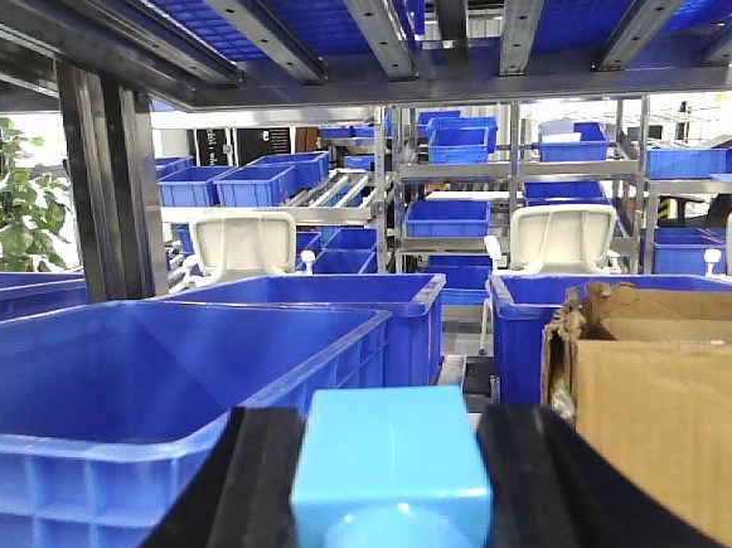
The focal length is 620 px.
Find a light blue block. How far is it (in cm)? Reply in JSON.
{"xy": [388, 460], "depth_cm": 9.4}
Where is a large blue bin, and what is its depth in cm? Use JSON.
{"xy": [150, 417], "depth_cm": 69.3}
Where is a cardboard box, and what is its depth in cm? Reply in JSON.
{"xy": [691, 430], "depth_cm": 31.1}
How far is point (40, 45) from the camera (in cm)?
68.1
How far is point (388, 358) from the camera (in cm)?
64.0
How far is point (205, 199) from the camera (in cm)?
262.1
